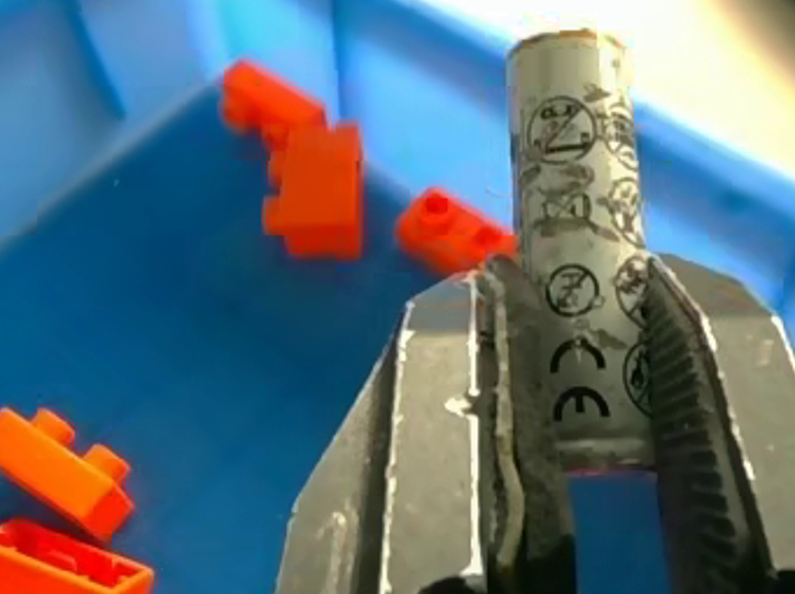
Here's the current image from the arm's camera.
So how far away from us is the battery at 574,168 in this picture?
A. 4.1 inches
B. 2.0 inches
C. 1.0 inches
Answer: A. 4.1 inches
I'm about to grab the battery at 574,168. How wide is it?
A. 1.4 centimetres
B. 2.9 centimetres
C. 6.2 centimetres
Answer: A. 1.4 centimetres
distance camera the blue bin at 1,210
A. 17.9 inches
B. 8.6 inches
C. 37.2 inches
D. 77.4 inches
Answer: B. 8.6 inches
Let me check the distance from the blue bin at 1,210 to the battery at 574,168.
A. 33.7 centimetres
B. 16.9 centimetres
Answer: B. 16.9 centimetres
